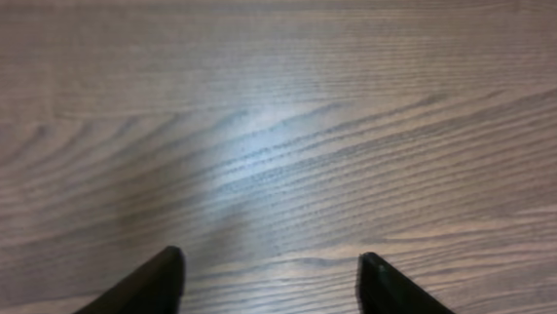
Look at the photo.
Q1. Give the 3D distance separating the spot at pixel (x=531, y=10) and the spot at pixel (x=505, y=290). A rough figure will do.
A1. 284 mm

Q2. Of the spot at pixel (x=125, y=109) and the spot at pixel (x=531, y=10), which is a longer way from the camera?
A2. The spot at pixel (x=531, y=10)

Q3. Camera-to-spot at pixel (x=505, y=290) range? A rough figure will do.
A3. 299 mm

Q4. What depth would a depth sensor at the camera report for the spot at pixel (x=19, y=86)? A rough figure will do.
A4. 220 mm

Q5. What's the z-distance of the spot at pixel (x=205, y=287) from the camera? A rough figure will do.
A5. 240 mm

